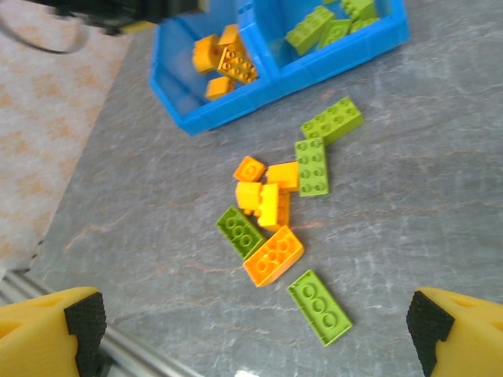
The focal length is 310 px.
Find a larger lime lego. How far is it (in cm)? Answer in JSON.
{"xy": [343, 117], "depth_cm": 34.4}
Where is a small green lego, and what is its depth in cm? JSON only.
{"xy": [310, 151], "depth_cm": 34.4}
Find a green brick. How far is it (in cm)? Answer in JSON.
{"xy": [315, 301], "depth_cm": 29.7}
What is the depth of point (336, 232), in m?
0.32
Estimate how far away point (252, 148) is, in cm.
42.1
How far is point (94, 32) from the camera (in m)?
0.74
